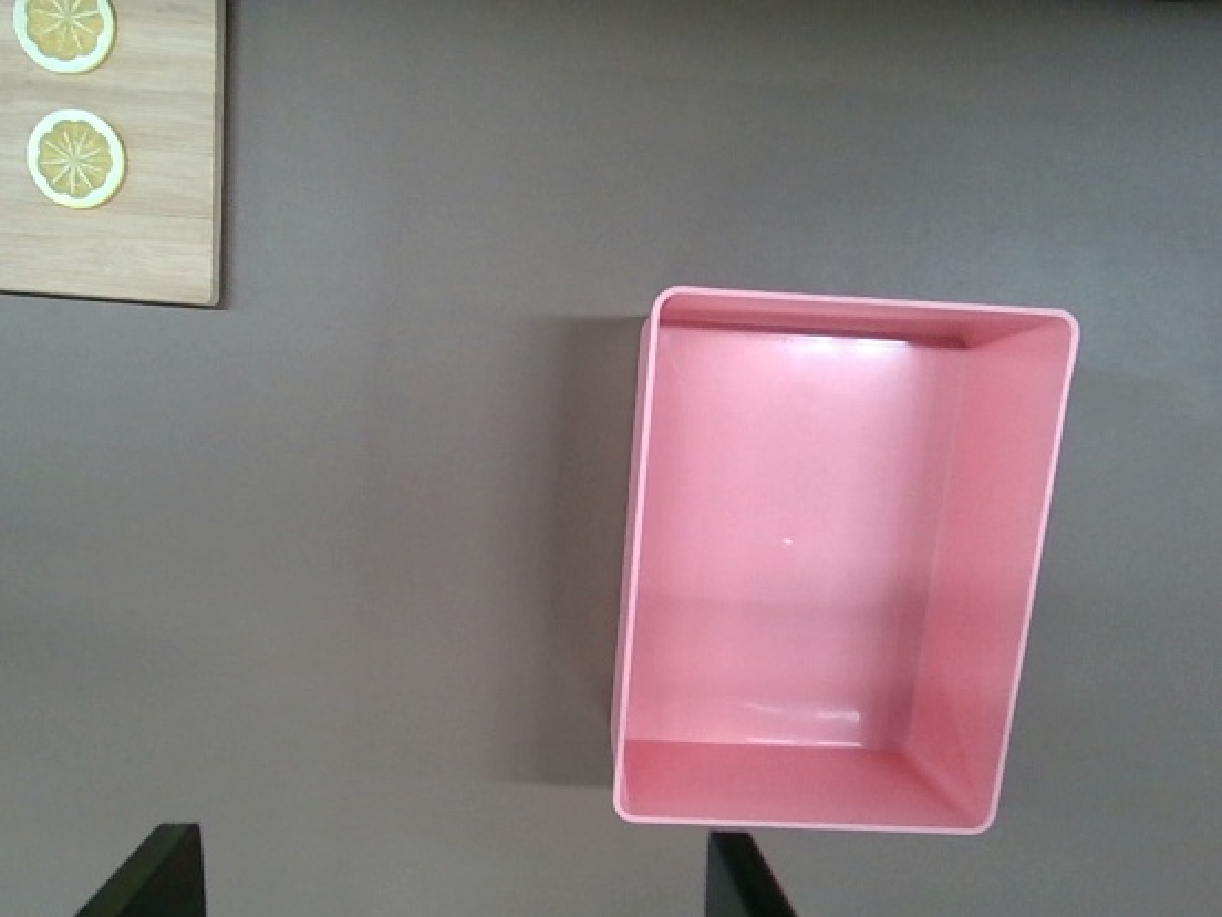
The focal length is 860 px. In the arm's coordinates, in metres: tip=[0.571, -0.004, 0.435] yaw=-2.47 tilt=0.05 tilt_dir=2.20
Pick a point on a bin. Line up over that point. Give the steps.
Bin: pixel (629, 554)
Spot straight below the gripper: (498, 518)
Error right in the picture ≈ 0.085 m
Error up in the picture ≈ -0.017 m
Picture right, in the arm's axes = (cos(yaw), sin(yaw)) = (cos(-2.47), sin(-2.47)) = (-0.783, -0.622)
Picture up, in the arm's axes = (-sin(yaw), cos(yaw)) = (0.622, -0.783)
Move = error right · picture right + error up · picture up = 0.085 · (-0.783, -0.622) + (-0.017) · (0.622, -0.783) = (-0.077, -0.040) m
Target = tip + move = (0.571, -0.004) + (-0.077, -0.040) = (0.494, -0.044) m
Length of the move = √((-0.077)² + (-0.040)²) = 0.087 m
Lined up already (within 0.02 m)? 0.087 ≥ 0.02, so no
